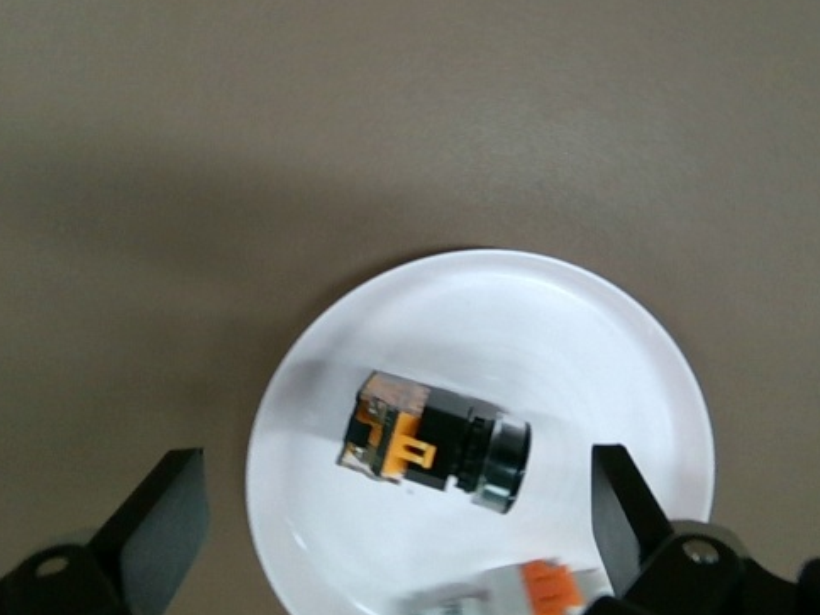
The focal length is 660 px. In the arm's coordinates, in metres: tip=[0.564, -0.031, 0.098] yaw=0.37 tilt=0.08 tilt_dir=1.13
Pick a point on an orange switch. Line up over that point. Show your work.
Orange switch: pixel (432, 443)
Spot straight below the gripper: (397, 352)
Offset right in the image ~ 0.012 m
Offset up in the image ~ -0.025 m
Image right, in the arm's axes = (cos(yaw), sin(yaw)) = (cos(0.37), sin(0.37)) = (0.932, 0.362)
Image up, in the arm's axes = (-sin(yaw), cos(yaw)) = (-0.362, 0.932)
Move = offset right * image right + offset up * image up = 0.012 * (0.932, 0.362) + (-0.025) * (-0.362, 0.932) = (0.020, -0.019) m
New position = tip + move = (0.564, -0.031) + (0.020, -0.019) = (0.584, -0.050) m
Distance to move = sqrt(0.020**2 + (-0.019)**2) = 0.028 m
Already lined up (within 0.02 m)? 0.028 >= 0.02, so no
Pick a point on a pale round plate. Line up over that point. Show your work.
Pale round plate: pixel (573, 337)
Spot straight below the gripper: (397, 352)
Offset right in the image ~ 0.071 m
Offset up in the image ~ 0.004 m
Image right, in the arm's axes = (cos(yaw), sin(yaw)) = (cos(0.37), sin(0.37)) = (0.932, 0.362)
Image up, in the arm's axes = (-sin(yaw), cos(yaw)) = (-0.362, 0.932)
Move = offset right * image right + offset up * image up = 0.071 * (0.932, 0.362) + 0.004 * (-0.362, 0.932) = (0.065, 0.029) m
New position = tip + move = (0.564, -0.031) + (0.065, 0.029) = (0.629, -0.002) m
Distance to move = sqrt(0.065**2 + 0.029**2) = 0.071 m
Already lined up (within 0.02 m)? 0.071 >= 0.02, so no
